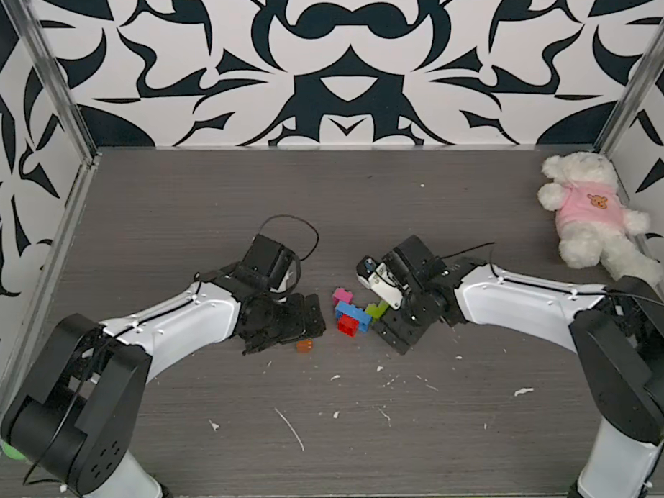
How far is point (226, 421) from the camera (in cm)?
85.5
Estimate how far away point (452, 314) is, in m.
0.694
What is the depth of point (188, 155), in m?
1.243
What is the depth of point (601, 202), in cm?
102.1
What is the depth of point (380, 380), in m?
0.899
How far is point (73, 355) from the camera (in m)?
0.469
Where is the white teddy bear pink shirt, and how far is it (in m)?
(596, 224), 1.002 m
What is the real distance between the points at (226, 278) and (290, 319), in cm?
16.6
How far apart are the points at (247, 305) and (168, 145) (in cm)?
70.0
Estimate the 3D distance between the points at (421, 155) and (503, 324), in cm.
67.0
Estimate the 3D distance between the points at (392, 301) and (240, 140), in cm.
57.3
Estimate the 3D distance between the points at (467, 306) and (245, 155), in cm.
72.5
